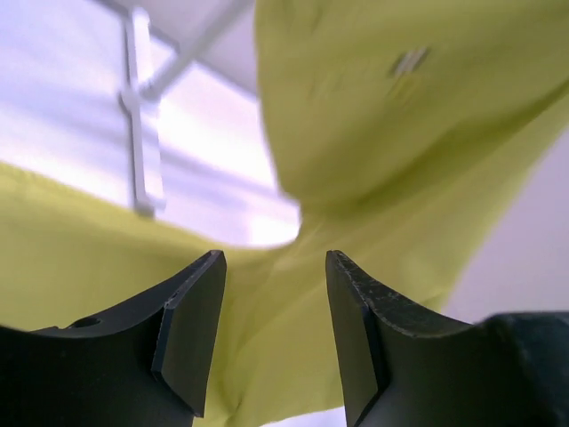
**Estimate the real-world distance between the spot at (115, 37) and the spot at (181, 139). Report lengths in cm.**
19.0 centimetres

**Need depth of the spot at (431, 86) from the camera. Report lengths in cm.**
21.0 centimetres

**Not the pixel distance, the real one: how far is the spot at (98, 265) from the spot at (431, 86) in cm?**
36.0 centimetres

